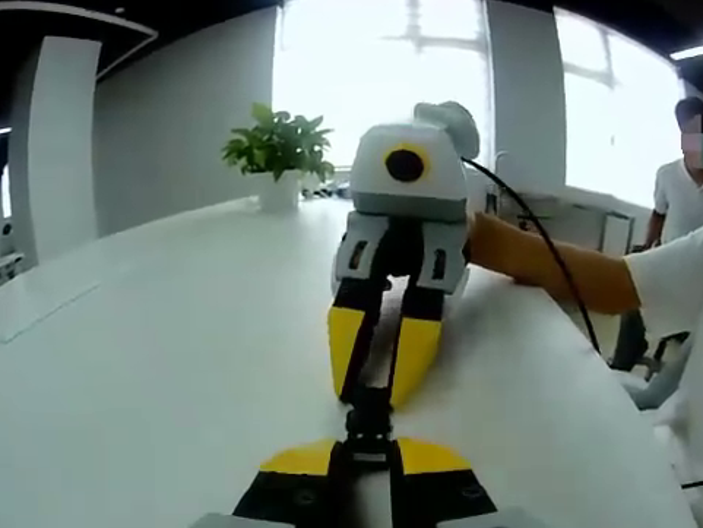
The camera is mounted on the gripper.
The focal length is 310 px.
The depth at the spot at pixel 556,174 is 1.98 m.
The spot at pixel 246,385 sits 0.16 m from the camera.
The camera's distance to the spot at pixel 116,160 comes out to 2.35 m.
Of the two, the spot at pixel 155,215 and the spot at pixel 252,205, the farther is the spot at pixel 155,215.
